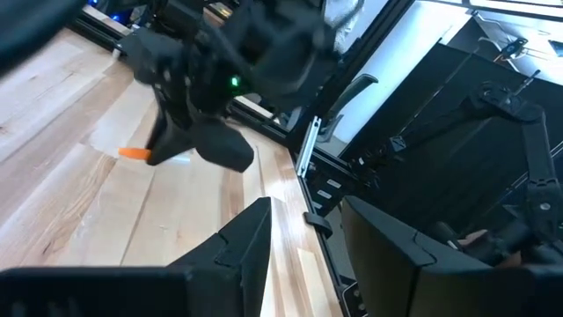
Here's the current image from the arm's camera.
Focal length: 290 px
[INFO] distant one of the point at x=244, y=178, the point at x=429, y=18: the point at x=429, y=18
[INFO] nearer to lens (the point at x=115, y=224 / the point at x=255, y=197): the point at x=115, y=224
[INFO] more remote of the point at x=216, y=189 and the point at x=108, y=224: the point at x=216, y=189
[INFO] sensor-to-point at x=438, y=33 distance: 3.168 m
